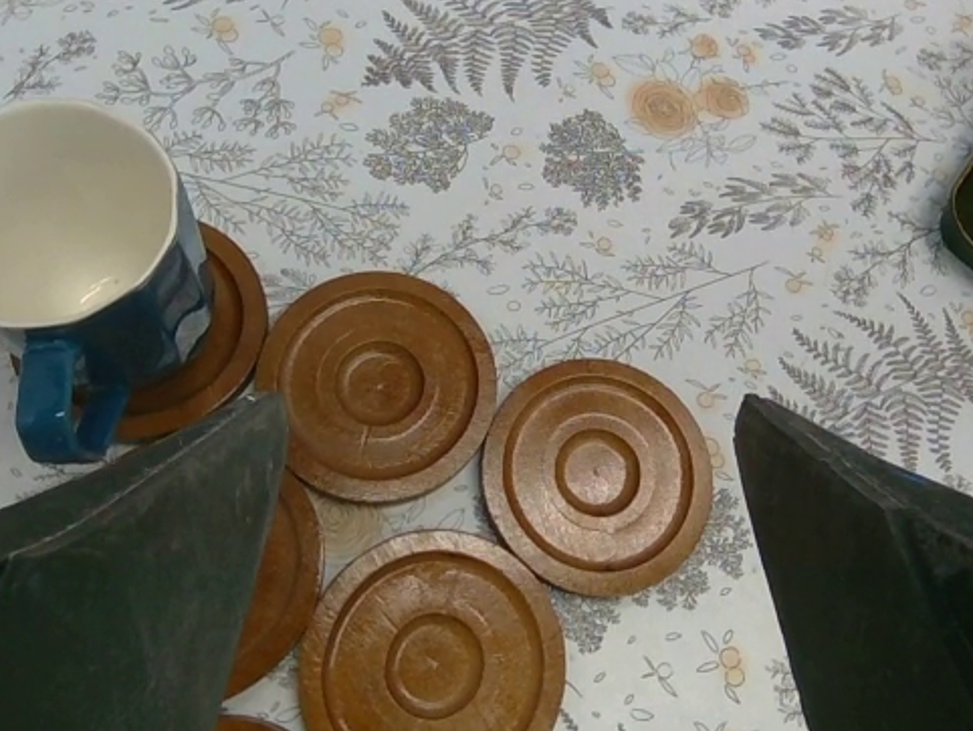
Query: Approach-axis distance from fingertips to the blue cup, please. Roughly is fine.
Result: The blue cup is 13 centimeters ahead.
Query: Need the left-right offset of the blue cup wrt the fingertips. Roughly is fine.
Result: For the blue cup: 17 centimeters to the left.
